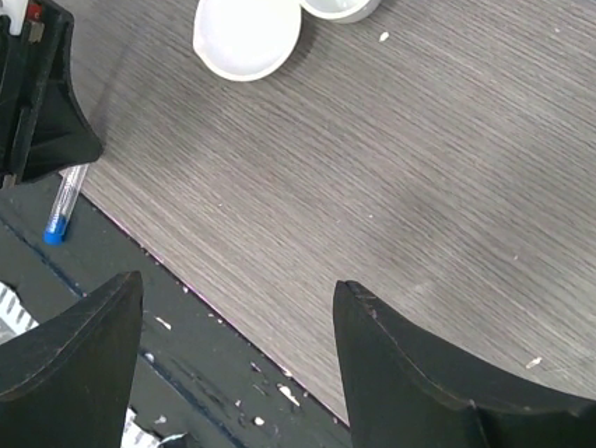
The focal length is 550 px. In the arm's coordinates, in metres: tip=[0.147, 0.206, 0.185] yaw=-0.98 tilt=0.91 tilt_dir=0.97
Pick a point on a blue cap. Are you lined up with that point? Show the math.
Blue cap: at (55, 231)
Where the gripper would land if it went straight down: (373, 245)
Error right in the picture ≈ -0.224 m
Error up in the picture ≈ 0.001 m
Picture right, in the arm's axes = (cos(yaw), sin(yaw)) = (cos(-0.98), sin(-0.98)) = (0.557, -0.830)
Picture up, in the arm's axes = (-sin(yaw), cos(yaw)) = (0.830, 0.557)
Move = error right × picture right + error up × picture up = -0.224 × (0.557, -0.830) + 0.001 × (0.830, 0.557) = (-0.124, 0.186) m
New position = tip + move = (0.147, 0.206) + (-0.124, 0.186) = (0.023, 0.392) m
Distance to move = √((-0.124)² + 0.186²) = 0.224 m
Lined up (within 0.02 m)? 0.224 ≥ 0.02, so no
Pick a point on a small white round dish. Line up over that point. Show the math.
Small white round dish: at (248, 21)
Where the gripper would land if it went straight down: (373, 245)
Error right in the picture ≈ -0.070 m
Error up in the picture ≈ 0.126 m
Picture right, in the arm's axes = (cos(yaw), sin(yaw)) = (cos(-0.98), sin(-0.98)) = (0.557, -0.830)
Picture up, in the arm's axes = (-sin(yaw), cos(yaw)) = (0.830, 0.557)
Move = error right × picture right + error up × picture up = -0.070 × (0.557, -0.830) + 0.126 × (0.830, 0.557) = (0.066, 0.128) m
New position = tip + move = (0.147, 0.206) + (0.066, 0.128) = (0.213, 0.334) m
Distance to move = √(0.066² + 0.128²) = 0.144 m
Lined up already (within 0.02 m)? 0.144 ≥ 0.02, so no
